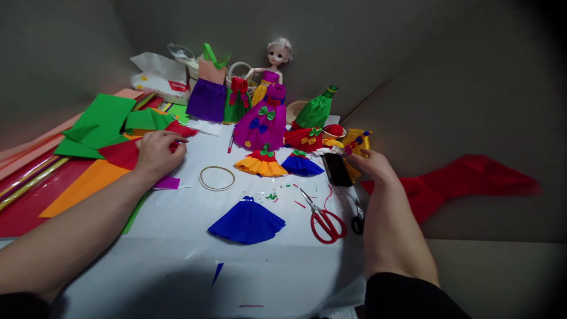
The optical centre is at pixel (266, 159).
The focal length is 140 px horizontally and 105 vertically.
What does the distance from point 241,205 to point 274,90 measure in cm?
35.1

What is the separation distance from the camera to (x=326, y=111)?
427 mm

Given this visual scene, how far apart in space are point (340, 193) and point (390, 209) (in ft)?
0.528

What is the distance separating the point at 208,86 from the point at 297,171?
1.385 ft

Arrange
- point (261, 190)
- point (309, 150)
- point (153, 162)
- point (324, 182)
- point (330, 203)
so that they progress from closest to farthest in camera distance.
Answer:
point (153, 162)
point (261, 190)
point (330, 203)
point (324, 182)
point (309, 150)

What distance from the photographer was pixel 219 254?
0.251m

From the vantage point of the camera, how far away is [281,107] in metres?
0.355

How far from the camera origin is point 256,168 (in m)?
0.374

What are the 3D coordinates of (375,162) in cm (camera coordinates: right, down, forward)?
(26.1, 0.9, 33.1)

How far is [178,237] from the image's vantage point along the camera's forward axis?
24.8 cm

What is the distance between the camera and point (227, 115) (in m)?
0.463

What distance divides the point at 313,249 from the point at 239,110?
54.3 centimetres

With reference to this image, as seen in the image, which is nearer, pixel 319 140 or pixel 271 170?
pixel 271 170

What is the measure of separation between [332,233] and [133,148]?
0.525 meters

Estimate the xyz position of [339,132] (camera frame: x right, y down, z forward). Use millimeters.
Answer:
(279, -141, 531)

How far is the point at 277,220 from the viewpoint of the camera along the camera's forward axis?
30.4 centimetres

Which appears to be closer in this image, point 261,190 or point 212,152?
point 261,190

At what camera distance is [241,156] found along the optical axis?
414 mm

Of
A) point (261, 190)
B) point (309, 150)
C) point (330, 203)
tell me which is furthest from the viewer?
point (309, 150)

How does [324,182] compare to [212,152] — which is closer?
[212,152]

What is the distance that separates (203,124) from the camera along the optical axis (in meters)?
0.444

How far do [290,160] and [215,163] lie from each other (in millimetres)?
220

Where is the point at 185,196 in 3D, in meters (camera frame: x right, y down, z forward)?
(-0.175, 0.105, 0.298)
